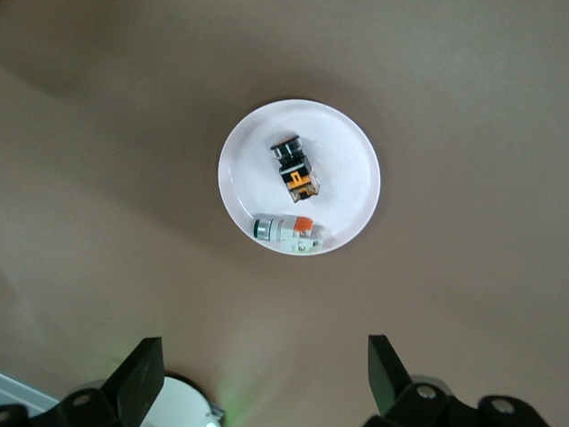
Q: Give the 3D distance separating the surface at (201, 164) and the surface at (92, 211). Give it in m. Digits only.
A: 0.182
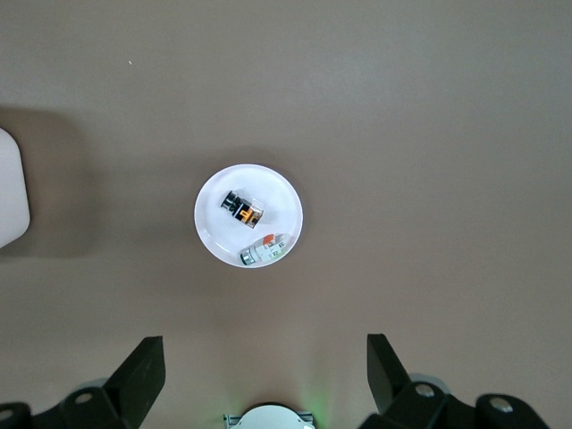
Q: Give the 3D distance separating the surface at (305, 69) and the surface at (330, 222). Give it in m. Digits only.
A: 0.257
